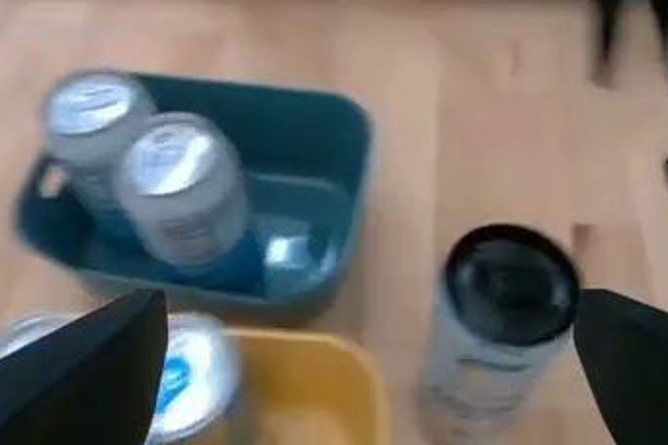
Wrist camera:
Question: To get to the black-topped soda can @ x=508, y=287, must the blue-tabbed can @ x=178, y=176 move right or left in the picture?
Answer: right

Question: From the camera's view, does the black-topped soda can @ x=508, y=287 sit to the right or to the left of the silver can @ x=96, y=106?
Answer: right

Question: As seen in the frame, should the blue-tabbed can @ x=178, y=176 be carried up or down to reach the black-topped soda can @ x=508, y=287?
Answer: down

